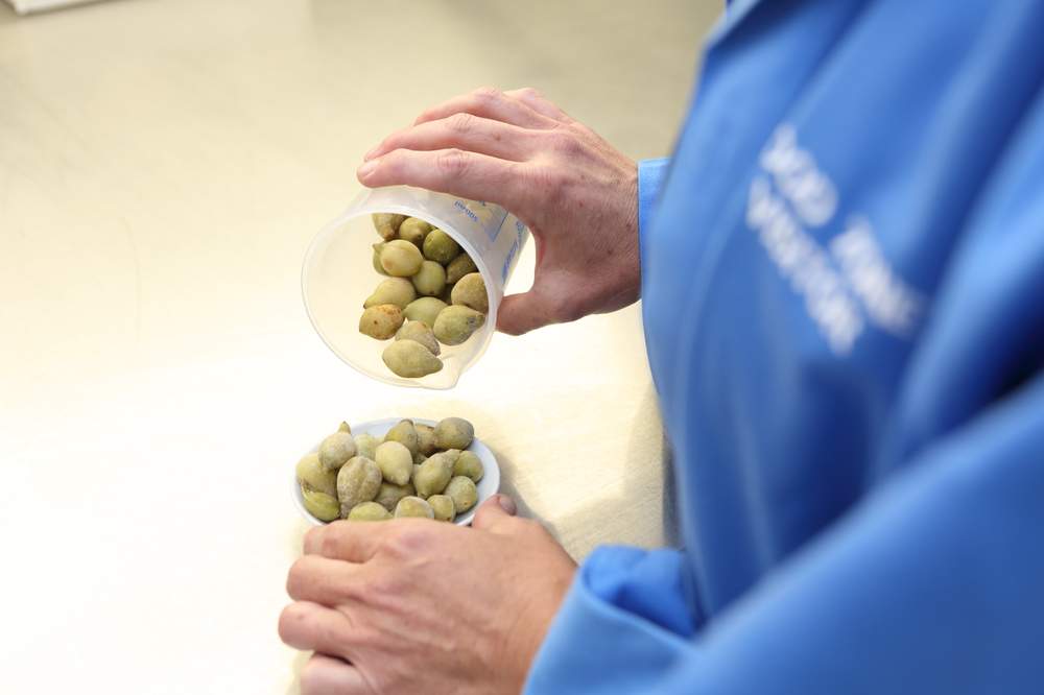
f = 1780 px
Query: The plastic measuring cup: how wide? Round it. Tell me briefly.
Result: I'd estimate 10 centimeters.
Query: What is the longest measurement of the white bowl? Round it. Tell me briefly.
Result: About 9 centimeters.
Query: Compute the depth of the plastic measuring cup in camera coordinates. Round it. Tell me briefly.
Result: Roughly 86 centimeters.
